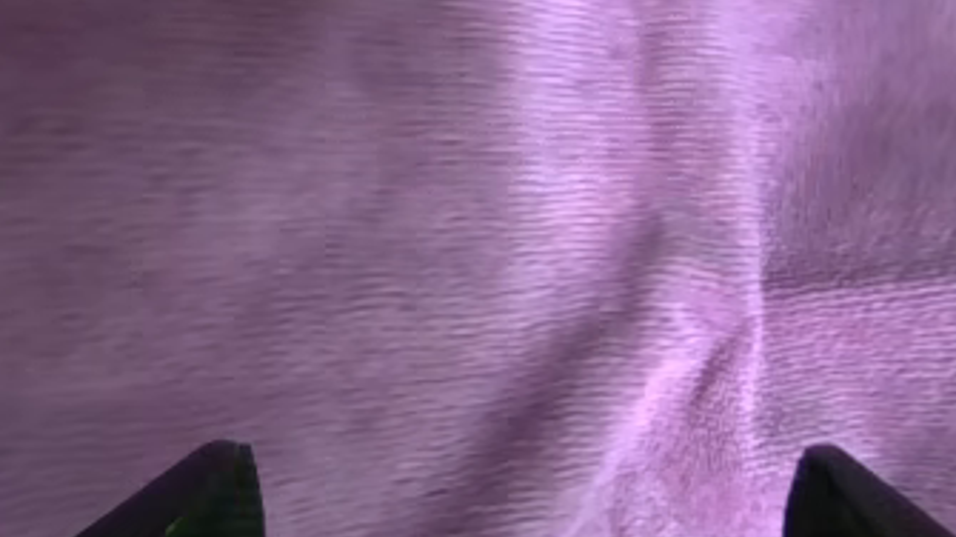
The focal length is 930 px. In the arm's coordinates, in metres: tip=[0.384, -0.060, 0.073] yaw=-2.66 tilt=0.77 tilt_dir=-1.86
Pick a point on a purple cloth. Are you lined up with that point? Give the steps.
Purple cloth: pixel (480, 107)
Spot straight below the gripper: (244, 375)
Gap right in the picture ≈ 0.046 m
Gap up in the picture ≈ 0.052 m
Picture right, in the arm's axes = (cos(yaw), sin(yaw)) = (cos(-2.66), sin(-2.66)) = (-0.886, -0.463)
Picture up, in the arm's axes = (-sin(yaw), cos(yaw)) = (0.463, -0.886)
Move = gap right × picture right + gap up × picture up = 0.046 × (-0.886, -0.463) + 0.052 × (0.463, -0.886) = (-0.017, -0.067) m
New position = tip + move = (0.384, -0.060) + (-0.017, -0.067) = (0.367, -0.127) m
Distance to move = √((-0.017)² + (-0.067)²) = 0.069 m
Lined up (within 0.02 m)? 0.069 ≥ 0.02, so no
